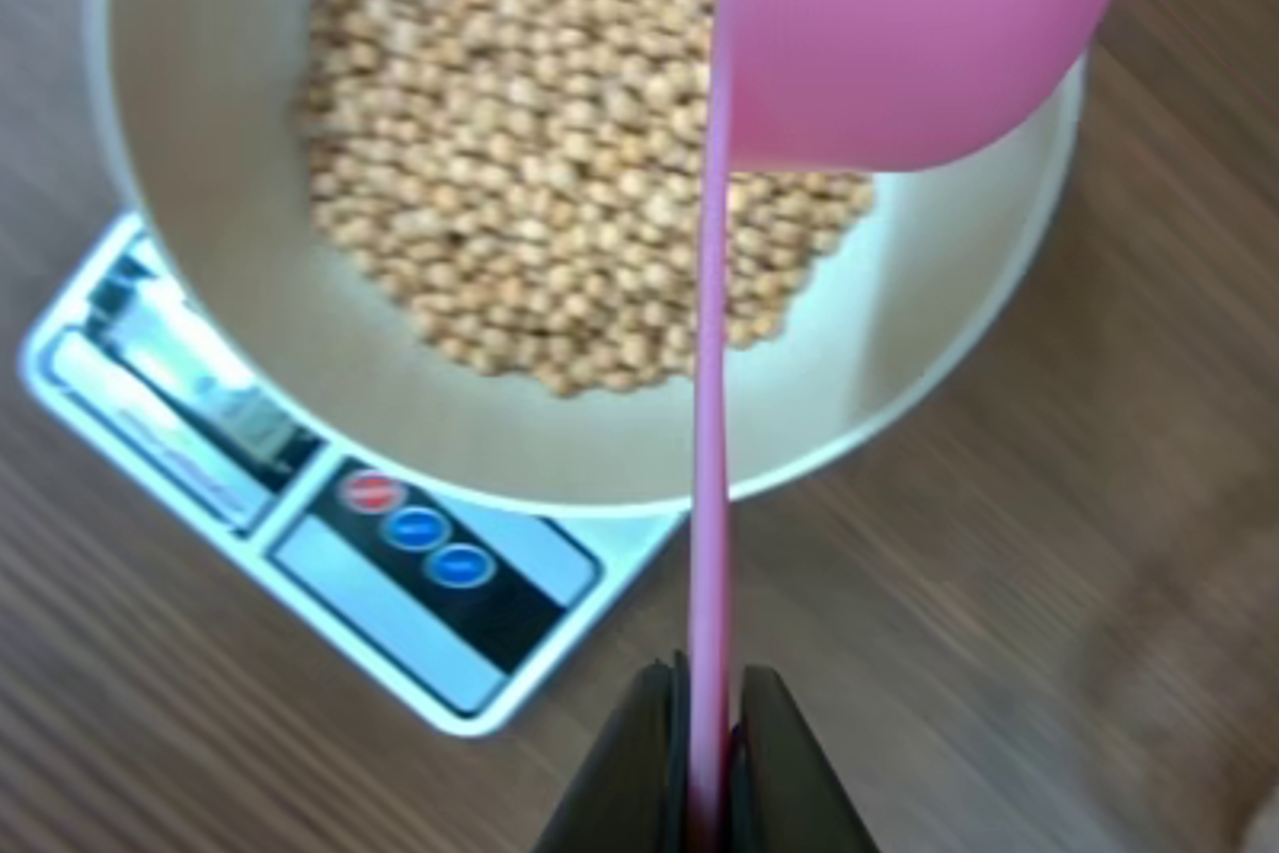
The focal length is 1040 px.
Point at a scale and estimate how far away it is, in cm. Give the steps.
Position in the image: (452, 589)
Endpoints: (89, 254), (580, 638)
Size in pixels = √((580 − 89)² + (638 − 254)²) = 623 px
Actual size ≈ 15.3 cm
Depth = focal length × actual size ÷ size in pixels = 1040 × 15.3 ÷ 623 = 25.5 cm
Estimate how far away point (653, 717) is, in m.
0.08
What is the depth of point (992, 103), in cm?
11.4
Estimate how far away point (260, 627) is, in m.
0.27
